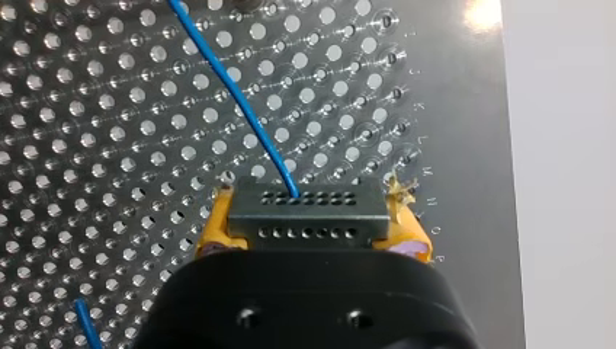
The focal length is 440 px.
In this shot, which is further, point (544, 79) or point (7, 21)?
point (544, 79)

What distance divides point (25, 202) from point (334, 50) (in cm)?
22.7

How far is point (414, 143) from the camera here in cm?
29.2

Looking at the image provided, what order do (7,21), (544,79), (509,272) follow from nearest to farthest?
(7,21)
(544,79)
(509,272)

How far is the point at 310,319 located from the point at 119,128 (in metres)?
0.245

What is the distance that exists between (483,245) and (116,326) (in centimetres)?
27.2

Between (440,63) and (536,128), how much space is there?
84 mm

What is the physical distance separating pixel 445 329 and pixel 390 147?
0.748 feet

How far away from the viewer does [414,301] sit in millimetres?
78

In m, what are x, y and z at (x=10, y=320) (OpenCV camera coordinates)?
(-0.218, 0.098, 0.319)

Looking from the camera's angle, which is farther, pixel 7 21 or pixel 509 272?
pixel 509 272

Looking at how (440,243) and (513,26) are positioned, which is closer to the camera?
(513,26)

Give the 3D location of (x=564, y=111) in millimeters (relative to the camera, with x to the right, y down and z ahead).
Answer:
(171, -51, 295)

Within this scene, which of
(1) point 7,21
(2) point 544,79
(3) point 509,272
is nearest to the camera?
(1) point 7,21

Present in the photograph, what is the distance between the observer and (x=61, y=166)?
0.284 m

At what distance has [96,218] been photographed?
296 millimetres

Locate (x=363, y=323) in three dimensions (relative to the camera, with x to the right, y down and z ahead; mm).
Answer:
(9, 24, 76)

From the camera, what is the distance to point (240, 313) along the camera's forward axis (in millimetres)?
75

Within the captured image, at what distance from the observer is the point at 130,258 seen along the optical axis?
30.9 cm

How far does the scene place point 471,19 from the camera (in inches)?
10.50

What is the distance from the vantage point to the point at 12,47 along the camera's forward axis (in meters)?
0.262

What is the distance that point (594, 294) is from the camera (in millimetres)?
336

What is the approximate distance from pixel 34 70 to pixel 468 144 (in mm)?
277
